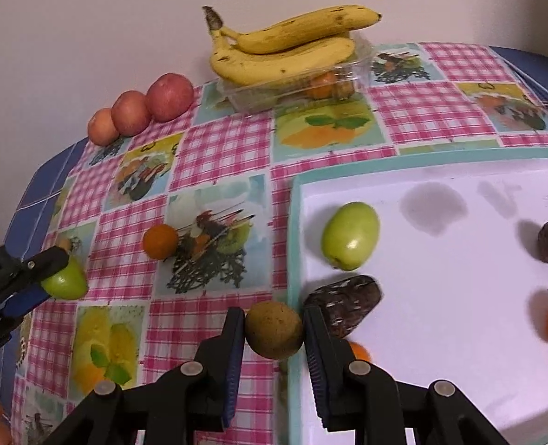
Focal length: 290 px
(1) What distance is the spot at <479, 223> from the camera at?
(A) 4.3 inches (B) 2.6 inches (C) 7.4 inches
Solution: (C) 7.4 inches
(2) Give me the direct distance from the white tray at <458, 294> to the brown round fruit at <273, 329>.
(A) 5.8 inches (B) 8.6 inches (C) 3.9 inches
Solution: (A) 5.8 inches
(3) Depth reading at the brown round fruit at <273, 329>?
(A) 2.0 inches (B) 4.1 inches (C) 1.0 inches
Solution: (B) 4.1 inches
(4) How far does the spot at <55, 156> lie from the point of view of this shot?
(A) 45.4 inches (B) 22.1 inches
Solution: (B) 22.1 inches
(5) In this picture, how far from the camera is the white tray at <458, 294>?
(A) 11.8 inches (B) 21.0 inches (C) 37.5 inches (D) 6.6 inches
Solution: (D) 6.6 inches
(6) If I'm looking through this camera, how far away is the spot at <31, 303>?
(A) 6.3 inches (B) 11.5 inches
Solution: (A) 6.3 inches
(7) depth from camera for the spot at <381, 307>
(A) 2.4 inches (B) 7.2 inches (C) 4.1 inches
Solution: (B) 7.2 inches
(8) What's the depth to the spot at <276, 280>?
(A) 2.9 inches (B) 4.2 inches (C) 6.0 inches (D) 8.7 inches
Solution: (D) 8.7 inches
